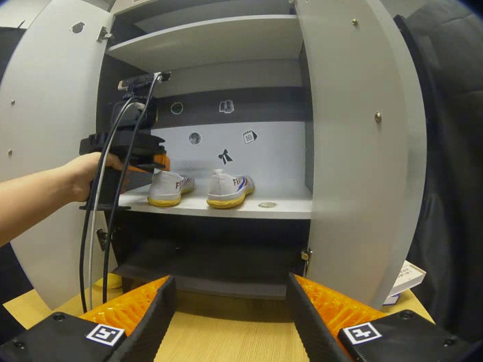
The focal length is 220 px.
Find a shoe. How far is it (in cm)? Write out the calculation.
Pixel: (231, 188)
Opposite edges: (210, 186), (246, 195)
Span in the image = √((246 − 210)² + (195 − 186)²) = 37 px
Actual span ≈ 7.0 cm
Depth = focal length × actual span ÷ span in the image = 220 × 7.0 ÷ 37 = 41.6 cm
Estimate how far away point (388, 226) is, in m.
0.112
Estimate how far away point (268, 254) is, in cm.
54.4
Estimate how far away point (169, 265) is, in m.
0.492
